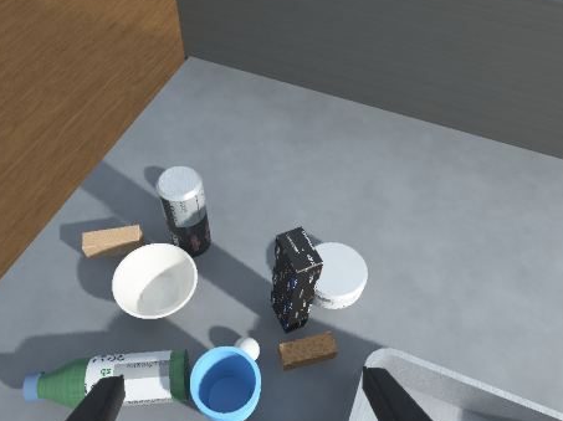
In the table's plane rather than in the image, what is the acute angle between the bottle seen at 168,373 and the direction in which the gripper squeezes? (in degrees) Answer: 3°
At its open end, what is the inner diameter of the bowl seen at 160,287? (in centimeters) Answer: 9.7 cm
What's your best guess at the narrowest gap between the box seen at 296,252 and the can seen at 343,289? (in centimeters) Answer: 1.6 cm
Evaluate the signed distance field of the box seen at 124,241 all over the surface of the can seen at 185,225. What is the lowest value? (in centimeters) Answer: 4.1 cm
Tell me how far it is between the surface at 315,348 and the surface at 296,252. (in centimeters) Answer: 14.6 cm
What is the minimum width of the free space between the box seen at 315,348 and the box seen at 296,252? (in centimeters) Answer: 1.8 cm
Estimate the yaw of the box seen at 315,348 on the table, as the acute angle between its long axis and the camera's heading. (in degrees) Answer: 70°
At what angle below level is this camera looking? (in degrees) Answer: 53°
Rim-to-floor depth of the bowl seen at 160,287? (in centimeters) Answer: 4.0 cm
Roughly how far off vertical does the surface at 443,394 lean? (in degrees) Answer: 1°
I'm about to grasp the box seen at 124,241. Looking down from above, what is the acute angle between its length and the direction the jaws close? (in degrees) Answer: 8°
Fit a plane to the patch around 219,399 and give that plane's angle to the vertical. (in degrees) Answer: 90°
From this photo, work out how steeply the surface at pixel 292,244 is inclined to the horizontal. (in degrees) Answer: 0°
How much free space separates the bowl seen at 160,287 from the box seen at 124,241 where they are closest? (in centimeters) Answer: 2.4 cm
